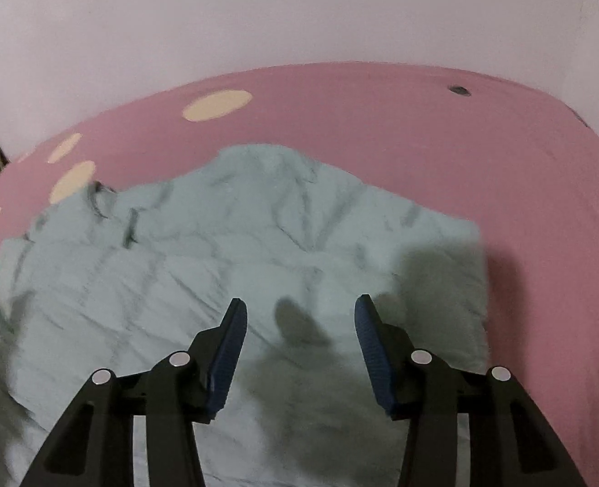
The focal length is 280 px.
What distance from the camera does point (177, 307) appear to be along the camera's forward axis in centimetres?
17.6

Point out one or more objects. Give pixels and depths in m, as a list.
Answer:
- pale blue quilted puffer jacket (253,258): 0.191 m

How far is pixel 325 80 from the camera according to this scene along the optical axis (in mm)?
383

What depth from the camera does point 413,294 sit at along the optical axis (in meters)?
0.156

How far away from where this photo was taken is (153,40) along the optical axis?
404 millimetres

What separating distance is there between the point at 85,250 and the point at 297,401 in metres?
0.240

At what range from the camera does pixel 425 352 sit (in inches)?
3.07

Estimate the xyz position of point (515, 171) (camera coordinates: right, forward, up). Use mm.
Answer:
(237, 229, 78)

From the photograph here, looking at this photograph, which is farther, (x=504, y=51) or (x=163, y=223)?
(x=504, y=51)

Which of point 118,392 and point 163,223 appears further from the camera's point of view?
point 163,223

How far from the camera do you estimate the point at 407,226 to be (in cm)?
18.9

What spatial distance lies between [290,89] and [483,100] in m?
0.307

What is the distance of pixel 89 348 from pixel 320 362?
0.175 meters

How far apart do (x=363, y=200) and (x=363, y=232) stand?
30 millimetres

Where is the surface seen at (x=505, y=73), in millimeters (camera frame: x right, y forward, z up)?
(443, 388, 363)

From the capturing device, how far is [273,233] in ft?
0.659

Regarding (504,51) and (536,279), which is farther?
(504,51)

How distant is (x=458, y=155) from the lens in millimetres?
250
